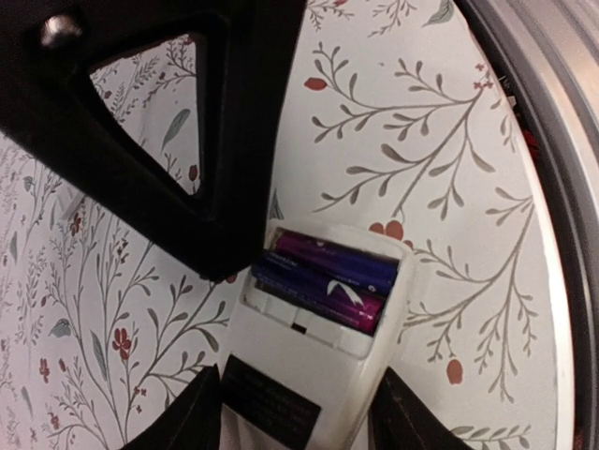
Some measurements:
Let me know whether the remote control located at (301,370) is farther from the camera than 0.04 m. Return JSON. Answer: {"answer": true}
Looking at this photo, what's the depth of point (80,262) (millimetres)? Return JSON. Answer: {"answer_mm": 161}
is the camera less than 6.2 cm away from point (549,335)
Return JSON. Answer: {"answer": false}
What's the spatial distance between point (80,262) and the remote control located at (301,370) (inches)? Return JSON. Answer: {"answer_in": 6.1}
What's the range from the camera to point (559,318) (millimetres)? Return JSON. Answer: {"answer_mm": 80}
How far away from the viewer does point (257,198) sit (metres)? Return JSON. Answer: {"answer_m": 0.076}
